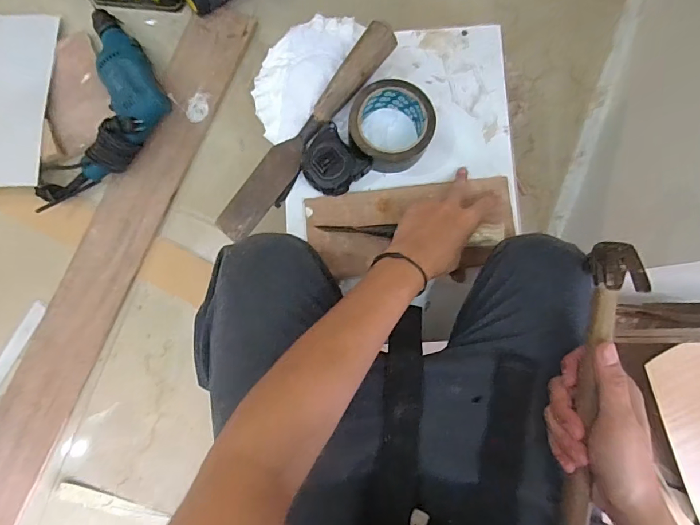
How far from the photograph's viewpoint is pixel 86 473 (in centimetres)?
70.7

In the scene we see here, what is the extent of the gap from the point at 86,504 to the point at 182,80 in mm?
722

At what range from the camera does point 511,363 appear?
0.377 metres

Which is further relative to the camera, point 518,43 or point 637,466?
point 518,43

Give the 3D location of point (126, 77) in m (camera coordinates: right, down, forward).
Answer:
(-0.359, -0.298, 0.699)

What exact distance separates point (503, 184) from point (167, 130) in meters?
0.561

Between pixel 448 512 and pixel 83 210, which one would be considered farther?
pixel 83 210

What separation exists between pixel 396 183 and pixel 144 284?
468mm

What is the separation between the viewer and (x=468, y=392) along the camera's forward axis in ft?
1.244

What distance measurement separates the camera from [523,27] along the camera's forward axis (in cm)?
76.4

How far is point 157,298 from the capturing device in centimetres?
73.2

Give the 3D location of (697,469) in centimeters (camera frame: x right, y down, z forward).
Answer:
(49.8, 29.5, 62.1)

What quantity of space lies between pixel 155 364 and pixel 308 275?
1.470 ft

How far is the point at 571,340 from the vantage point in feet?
1.215

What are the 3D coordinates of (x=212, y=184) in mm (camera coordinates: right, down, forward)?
(-235, -132, 740)

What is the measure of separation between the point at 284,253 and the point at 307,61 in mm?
291

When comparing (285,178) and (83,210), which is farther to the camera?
(83,210)

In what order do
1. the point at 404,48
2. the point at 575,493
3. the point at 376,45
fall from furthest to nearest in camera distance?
the point at 404,48 > the point at 376,45 > the point at 575,493

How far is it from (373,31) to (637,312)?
0.634 m

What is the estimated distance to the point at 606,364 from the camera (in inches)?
12.38

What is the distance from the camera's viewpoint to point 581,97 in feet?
2.407

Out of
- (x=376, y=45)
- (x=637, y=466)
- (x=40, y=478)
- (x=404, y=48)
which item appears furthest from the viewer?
(x=40, y=478)

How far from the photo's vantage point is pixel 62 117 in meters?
0.742
